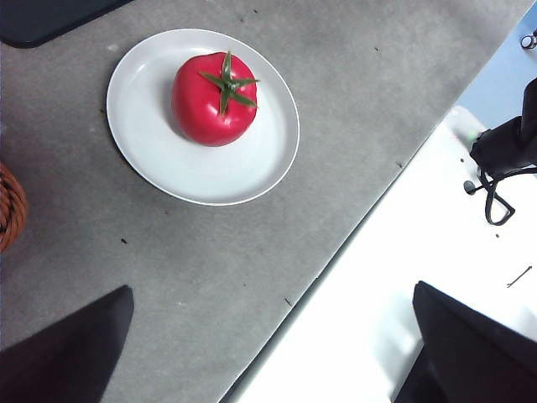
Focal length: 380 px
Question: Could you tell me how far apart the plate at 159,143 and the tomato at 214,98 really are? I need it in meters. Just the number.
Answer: 0.075

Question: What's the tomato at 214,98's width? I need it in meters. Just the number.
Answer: 0.073

